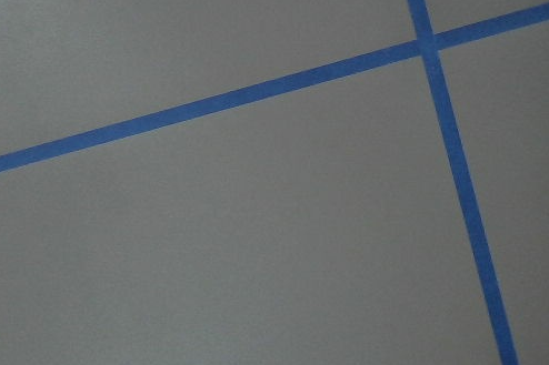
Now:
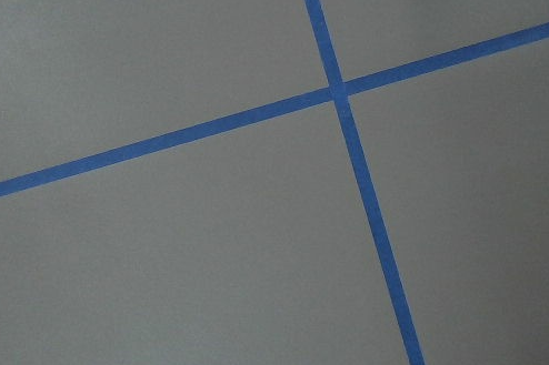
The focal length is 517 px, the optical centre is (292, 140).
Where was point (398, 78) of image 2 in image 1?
[497, 30]
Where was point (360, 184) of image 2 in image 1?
[450, 152]
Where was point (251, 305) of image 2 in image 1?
[322, 286]
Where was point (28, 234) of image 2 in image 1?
[73, 202]
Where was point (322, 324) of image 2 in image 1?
[402, 309]
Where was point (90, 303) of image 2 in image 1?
[142, 279]
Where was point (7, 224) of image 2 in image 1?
[50, 190]
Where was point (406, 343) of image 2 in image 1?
[497, 332]
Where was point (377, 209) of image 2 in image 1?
[468, 180]
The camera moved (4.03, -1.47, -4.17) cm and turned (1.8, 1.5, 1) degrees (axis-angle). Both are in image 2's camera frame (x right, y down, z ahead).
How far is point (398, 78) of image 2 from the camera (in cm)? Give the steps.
Same point in image 1: (497, 30)
Lens distortion: small
Without the rotation = (497, 30) rotated by (-1.8, -1.5, -1) degrees = (479, 44)
Disparity in x = 479 − 398 = 81 px
Pixels from centre = 479 − 292 = 187 px
Depth = (focal length × move right − pixels from centre × move ahead) ÷ disparity = (517 × 4.03 − 187 × (-4.17)) ÷ 81 = (2083.51 − (-779.79)) ÷ 81 = 2863.3 ÷ 81 = 35.3 cm
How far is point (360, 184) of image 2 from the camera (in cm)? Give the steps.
Same point in image 1: (450, 152)
Lens distortion: small
Without the rotation = (450, 152) rotated by (-1.8, -1.5, -1) degrees = (436, 165)
Disparity in x = 436 − 360 = 76 px
Pixels from centre = 436 − 292 = 144 px
Depth = (focal length × move right − pixels from centre × move ahead) ÷ disparity = (517 × 4.03 − 144 × (-4.17)) ÷ 76 = (2083.51 − (-600.48)) ÷ 76 = 2683.99 ÷ 76 = 35.3 cm
